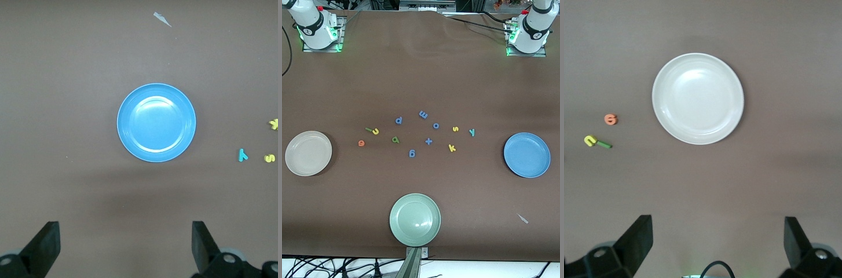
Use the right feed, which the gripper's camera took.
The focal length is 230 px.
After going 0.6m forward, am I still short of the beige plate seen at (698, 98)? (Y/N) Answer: N
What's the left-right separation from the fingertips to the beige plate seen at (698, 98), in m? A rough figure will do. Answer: 0.07m left
